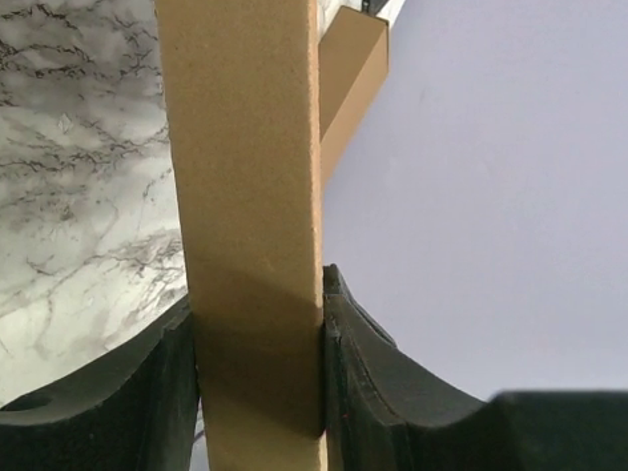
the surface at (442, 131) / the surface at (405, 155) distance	6.0 cm
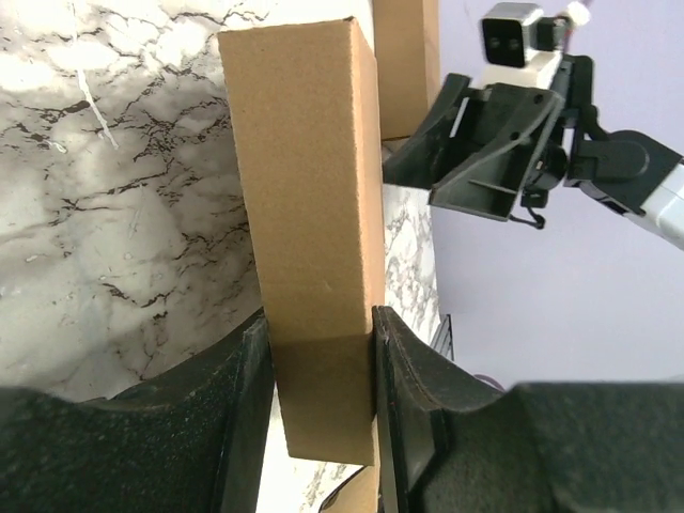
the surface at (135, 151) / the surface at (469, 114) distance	30.0 cm
